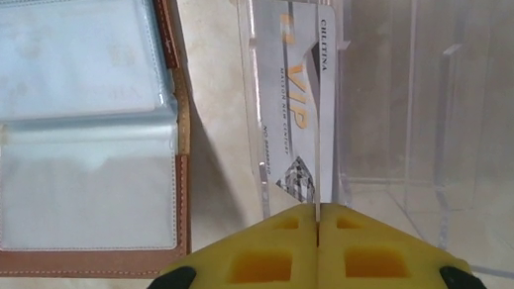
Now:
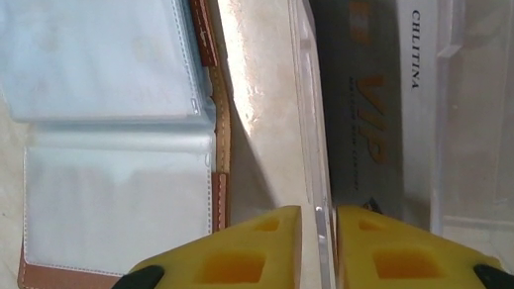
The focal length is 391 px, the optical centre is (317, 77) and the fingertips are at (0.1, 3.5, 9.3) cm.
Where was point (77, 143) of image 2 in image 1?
[53, 138]
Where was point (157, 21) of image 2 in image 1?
[131, 32]
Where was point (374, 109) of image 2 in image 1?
[298, 89]
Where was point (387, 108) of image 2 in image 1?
[307, 87]
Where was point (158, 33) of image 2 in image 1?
[132, 42]
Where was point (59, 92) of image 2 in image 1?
[39, 94]
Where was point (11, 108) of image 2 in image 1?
out of view
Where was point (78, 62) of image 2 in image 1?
[58, 68]
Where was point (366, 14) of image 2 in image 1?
[292, 22]
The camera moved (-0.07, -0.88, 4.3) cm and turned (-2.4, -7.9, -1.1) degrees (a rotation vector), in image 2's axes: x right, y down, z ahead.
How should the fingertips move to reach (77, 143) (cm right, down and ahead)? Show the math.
In image 1: (53, 138)
Lens distortion: small
With the camera's turn undone = (53, 138) rotated by (2.4, 7.9, 1.1) degrees = (125, 113)
Parallax in x = 125 − 77 = 48 px
Pixels from centre = 125 − 317 = -192 px
Depth = (focal length × move right − pixels from centre × move ahead) ÷ parallax = (391 × (-0.07) − (-192) × 4.3) ÷ 48 = (-27.37 − (-825.6)) ÷ 48 = 798.23 ÷ 48 = 16.6 cm
Right of the camera = (x − centre x) × depth ÷ focal length = (77 − 317) × 16.6 ÷ 391 = -10.2 cm
Down from the camera = (y − centre y) × depth ÷ focal length = (143 − 77) × 16.6 ÷ 391 = 2.8 cm
Offset = (right, down, depth) − fingertips = (-10.2, 2.8, 16.6) − (0.1, 3.5, 9.3) = (-10.3, -0.7, 7.3) cm
Between the fingers? no
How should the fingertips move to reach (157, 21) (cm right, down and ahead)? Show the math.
In image 1: (131, 32)
Lens distortion: small
With the camera's turn undone = (131, 32) rotated by (2.4, 7.9, 1.1) degrees = (194, 15)
Parallax in x = 194 − 157 = 37 px
Pixels from centre = 194 − 317 = -123 px
Depth = (focal length × move right − pixels from centre × move ahead) ÷ parallax = (391 × (-0.07) − (-123) × 4.3) ÷ 37 = (-27.37 − (-528.9)) ÷ 37 = 501.53 ÷ 37 = 13.6 cm
Right of the camera = (x − centre x) × depth ÷ focal length = (157 − 317) × 13.6 ÷ 391 = -5.6 cm
Down from the camera = (y − centre y) × depth ÷ focal length = (21 − 77) × 13.6 ÷ 391 = -1.9 cm
Offset = (right, down, depth) − fingertips = (-5.6, -1.9, 13.6) − (0.1, 3.5, 9.3) = (-5.7, -5.4, 4.3) cm
Between the fingers? no
